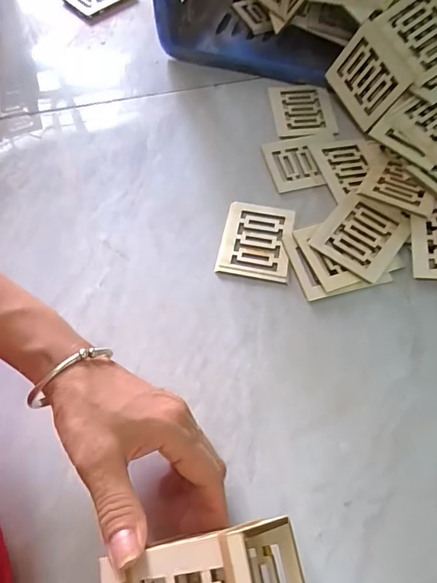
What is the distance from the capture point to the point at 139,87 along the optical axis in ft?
1.66

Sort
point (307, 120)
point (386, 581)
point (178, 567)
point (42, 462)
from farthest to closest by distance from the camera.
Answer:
point (307, 120)
point (42, 462)
point (386, 581)
point (178, 567)

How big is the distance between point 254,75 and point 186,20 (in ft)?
0.35

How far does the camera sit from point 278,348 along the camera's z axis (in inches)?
14.25

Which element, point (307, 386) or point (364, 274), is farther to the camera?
point (364, 274)

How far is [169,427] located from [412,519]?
0.18 m

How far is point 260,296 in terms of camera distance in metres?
0.39

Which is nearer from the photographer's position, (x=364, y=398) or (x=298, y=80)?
(x=364, y=398)

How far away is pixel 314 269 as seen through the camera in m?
0.39

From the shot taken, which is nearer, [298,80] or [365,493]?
[365,493]

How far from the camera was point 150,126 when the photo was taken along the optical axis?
1.610 feet

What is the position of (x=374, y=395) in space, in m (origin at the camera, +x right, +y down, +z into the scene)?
(0.120, 0.080, 0.340)

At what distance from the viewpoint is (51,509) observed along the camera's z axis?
302 millimetres

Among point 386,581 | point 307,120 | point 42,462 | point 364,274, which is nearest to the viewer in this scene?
point 386,581

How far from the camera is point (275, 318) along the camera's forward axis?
1.229 ft

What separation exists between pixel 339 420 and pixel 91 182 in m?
0.32

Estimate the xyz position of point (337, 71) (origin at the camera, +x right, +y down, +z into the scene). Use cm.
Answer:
(12.5, -23.2, 46.7)

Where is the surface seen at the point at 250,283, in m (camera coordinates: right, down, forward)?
(0.029, -0.007, 0.395)

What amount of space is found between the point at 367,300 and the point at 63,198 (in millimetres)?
294

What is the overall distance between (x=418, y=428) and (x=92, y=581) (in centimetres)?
24.7

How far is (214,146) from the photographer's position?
473 mm

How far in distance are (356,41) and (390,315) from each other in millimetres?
280

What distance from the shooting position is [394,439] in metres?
0.32
